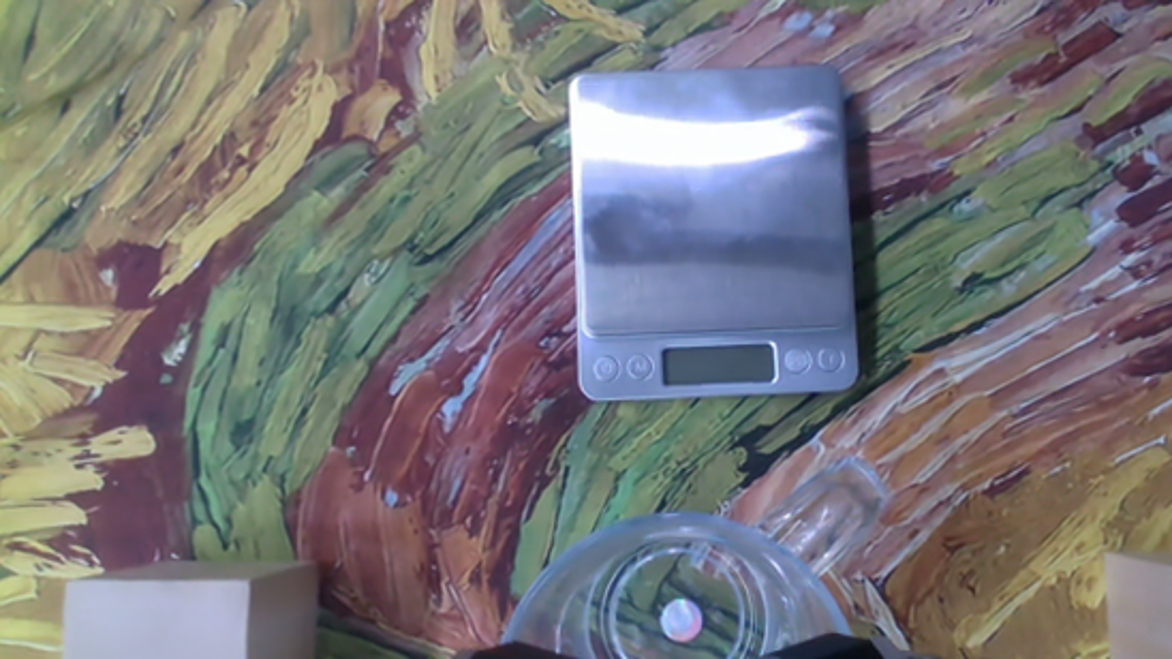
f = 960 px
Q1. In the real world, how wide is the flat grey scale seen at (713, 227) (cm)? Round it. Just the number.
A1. 11

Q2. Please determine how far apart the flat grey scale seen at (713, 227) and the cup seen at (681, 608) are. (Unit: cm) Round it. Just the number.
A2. 14

